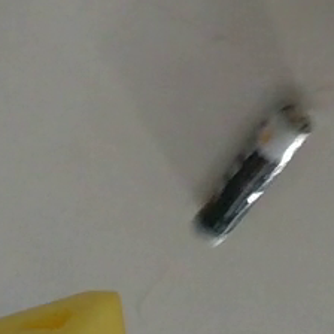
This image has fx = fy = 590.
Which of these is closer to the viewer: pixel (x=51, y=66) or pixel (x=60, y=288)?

pixel (x=51, y=66)

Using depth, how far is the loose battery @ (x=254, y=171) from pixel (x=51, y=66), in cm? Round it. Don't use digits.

five centimetres

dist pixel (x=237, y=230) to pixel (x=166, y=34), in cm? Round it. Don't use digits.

six centimetres

